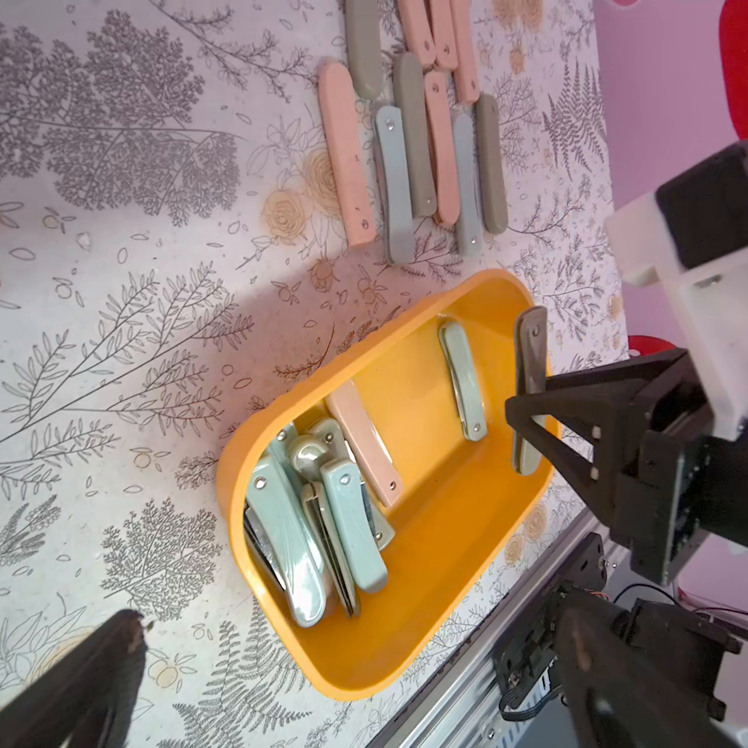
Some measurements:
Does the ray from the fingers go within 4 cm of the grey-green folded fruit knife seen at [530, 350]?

nope

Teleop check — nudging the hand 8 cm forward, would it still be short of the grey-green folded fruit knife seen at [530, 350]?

yep

